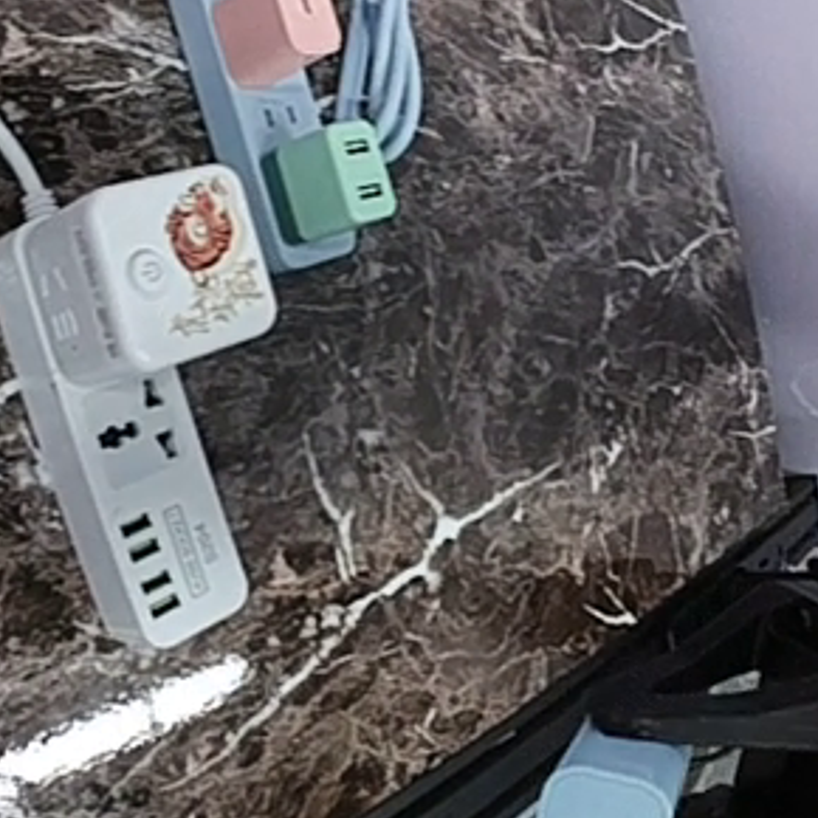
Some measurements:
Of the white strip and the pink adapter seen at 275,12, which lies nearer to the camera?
The white strip.
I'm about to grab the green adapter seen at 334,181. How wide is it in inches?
1.8 in.
